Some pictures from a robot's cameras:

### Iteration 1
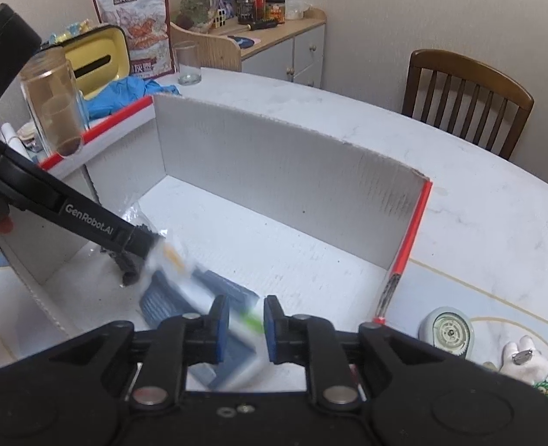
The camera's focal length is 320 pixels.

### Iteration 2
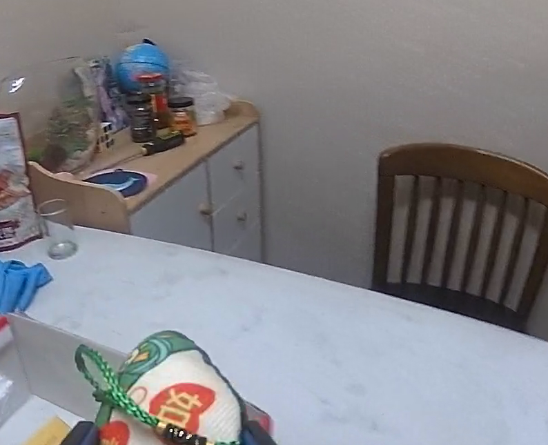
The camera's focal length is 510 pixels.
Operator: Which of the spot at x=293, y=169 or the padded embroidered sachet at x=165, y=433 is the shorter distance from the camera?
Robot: The padded embroidered sachet at x=165, y=433 is the nearer one.
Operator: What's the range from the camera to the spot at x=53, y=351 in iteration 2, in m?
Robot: The depth is 0.426 metres.
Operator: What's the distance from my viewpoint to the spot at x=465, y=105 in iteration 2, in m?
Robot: About 1.108 metres.
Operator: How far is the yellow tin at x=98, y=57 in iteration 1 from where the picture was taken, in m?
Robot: The camera is 0.475 metres from the yellow tin at x=98, y=57 in iteration 1.
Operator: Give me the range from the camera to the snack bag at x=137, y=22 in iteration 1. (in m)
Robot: The depth is 0.506 metres.
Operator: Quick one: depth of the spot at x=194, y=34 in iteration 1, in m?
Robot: It's roughly 0.608 metres from the lens.
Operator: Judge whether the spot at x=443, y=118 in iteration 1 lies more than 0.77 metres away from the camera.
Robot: Yes
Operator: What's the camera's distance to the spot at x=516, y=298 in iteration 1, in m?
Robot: Somewhere near 0.263 metres.
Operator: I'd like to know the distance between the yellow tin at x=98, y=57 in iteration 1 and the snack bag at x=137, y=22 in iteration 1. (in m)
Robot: It comes to 0.110 metres.
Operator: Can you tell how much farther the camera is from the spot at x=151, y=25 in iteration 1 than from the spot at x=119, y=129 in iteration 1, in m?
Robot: Around 0.247 metres, I think.
